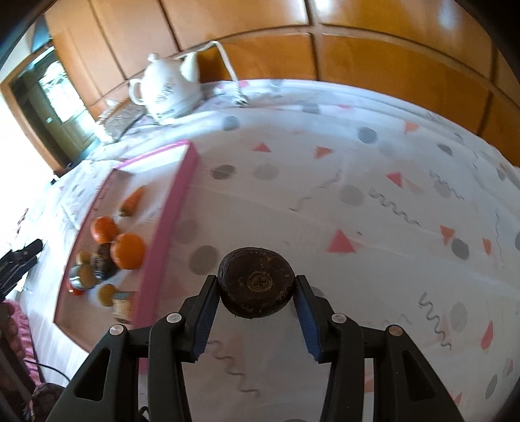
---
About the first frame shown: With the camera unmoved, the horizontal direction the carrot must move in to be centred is right.
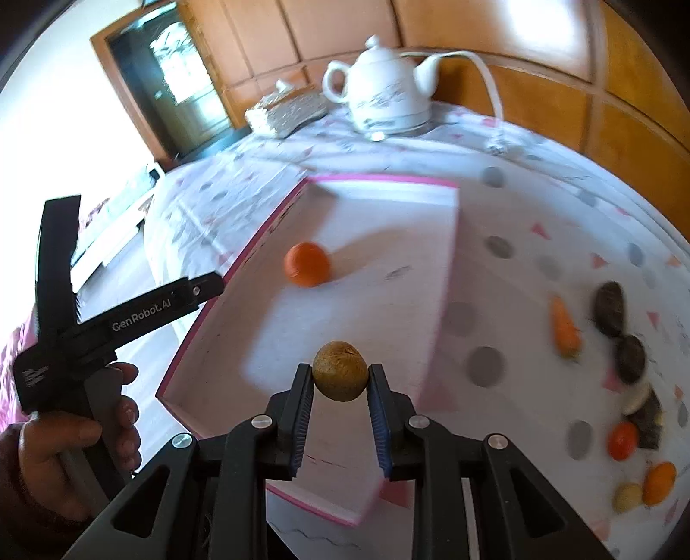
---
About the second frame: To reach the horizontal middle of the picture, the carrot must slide left.
